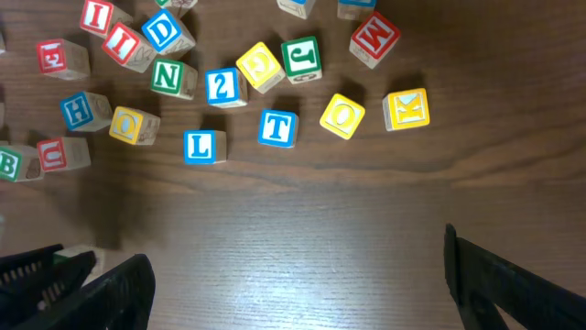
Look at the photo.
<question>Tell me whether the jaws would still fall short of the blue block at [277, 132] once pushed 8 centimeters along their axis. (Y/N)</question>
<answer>Y.</answer>
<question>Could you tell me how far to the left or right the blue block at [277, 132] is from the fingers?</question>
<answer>Left 1.2 centimeters.</answer>
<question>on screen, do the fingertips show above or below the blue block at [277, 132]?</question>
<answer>Below.</answer>
